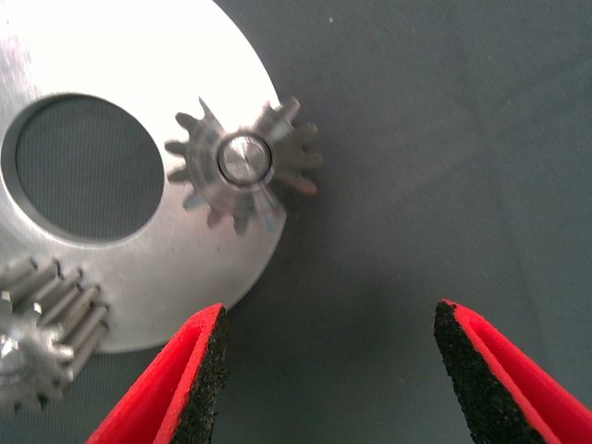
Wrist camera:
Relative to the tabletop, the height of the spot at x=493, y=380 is 83 mm.
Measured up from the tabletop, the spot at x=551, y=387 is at 86 mm.
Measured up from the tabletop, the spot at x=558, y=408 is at 90 mm.
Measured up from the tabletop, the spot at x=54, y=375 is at 31 mm.
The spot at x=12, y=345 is 31 mm above the tabletop.
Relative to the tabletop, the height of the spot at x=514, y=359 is 79 mm.
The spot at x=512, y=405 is 89 mm above the tabletop.
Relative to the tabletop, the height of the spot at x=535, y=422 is 93 mm.
